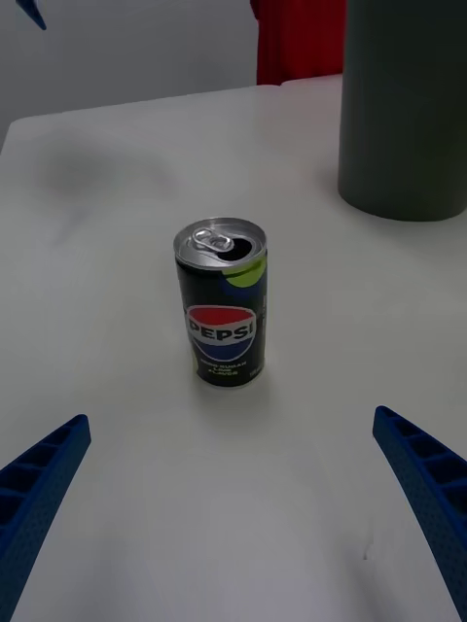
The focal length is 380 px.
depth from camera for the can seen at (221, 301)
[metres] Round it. Roughly 0.21 meters
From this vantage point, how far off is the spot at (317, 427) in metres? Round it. Roughly 0.23 meters
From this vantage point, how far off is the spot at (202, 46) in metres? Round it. Roughly 1.08 meters
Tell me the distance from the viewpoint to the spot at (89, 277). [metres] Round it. Roughly 0.35 meters
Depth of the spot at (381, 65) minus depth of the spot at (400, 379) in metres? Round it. Roughly 0.08 meters
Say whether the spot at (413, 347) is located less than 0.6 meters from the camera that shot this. Yes
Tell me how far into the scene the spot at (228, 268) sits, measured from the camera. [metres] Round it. Roughly 0.19 meters
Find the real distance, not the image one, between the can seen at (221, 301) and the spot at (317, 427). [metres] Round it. Roughly 0.10 meters
